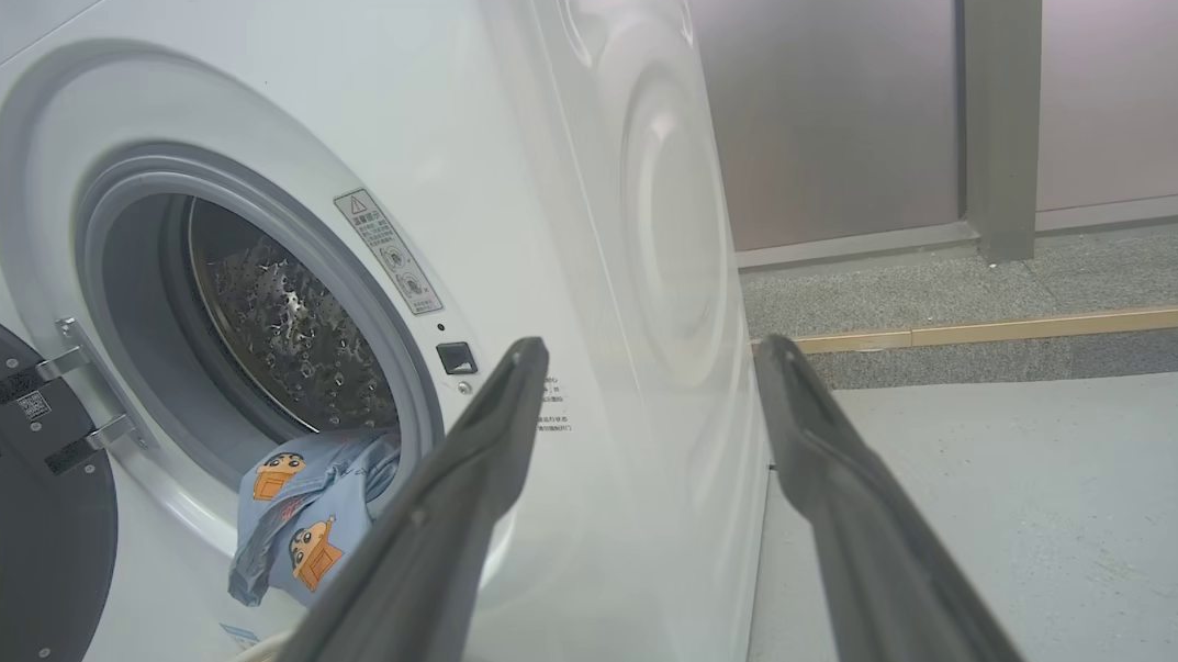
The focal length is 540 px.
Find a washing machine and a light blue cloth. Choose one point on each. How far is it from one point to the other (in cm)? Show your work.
Washing machine: at (337, 149), depth ≈ 28.1 cm
Light blue cloth: at (309, 486), depth ≈ 45.6 cm
Difference in the image plane ≈ 27.9 cm
Depth difference = 45.6 - 28.1 = 17.5 cm
Straight-line distance = sqrt(difference in the image plane^2 + depth difference^2) = sqrt(27.9^2 + 17.5^2) = 32.9 cm
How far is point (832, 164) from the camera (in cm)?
119.3
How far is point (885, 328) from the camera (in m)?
0.939
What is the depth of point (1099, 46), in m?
0.963
